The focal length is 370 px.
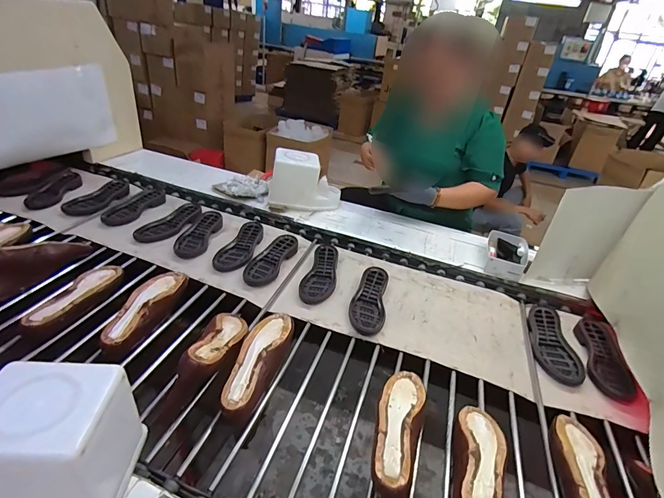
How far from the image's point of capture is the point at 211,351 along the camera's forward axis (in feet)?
2.24

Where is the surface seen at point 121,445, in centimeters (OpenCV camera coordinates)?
(-29.9, 27.8, 52.4)

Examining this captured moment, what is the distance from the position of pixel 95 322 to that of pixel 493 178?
1259 mm

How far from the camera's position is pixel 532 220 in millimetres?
2453

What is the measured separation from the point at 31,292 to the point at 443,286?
41.64 inches

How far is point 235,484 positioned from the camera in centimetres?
73.2

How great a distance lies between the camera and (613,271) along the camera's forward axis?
38.51 inches

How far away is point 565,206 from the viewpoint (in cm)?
100.2

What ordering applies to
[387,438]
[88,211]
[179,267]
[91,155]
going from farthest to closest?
[91,155]
[88,211]
[179,267]
[387,438]

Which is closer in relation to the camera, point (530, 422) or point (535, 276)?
point (530, 422)

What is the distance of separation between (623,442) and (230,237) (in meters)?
1.07

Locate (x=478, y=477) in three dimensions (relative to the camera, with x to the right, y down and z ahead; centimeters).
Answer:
(22.0, 34.2, 55.4)

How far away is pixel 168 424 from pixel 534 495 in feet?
2.46

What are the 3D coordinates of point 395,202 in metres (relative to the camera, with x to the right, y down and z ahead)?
(0.240, -0.176, 1.405)

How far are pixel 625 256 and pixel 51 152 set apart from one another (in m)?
1.97

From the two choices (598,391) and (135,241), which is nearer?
(598,391)

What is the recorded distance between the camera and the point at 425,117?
1.36m

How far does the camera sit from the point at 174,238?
1.13 m

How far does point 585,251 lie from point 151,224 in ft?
4.35

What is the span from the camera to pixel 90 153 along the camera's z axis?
156.3 cm

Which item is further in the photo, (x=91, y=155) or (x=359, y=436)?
(x=91, y=155)

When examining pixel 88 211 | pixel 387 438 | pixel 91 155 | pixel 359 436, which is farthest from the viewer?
pixel 91 155

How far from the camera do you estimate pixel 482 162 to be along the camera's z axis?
1317mm
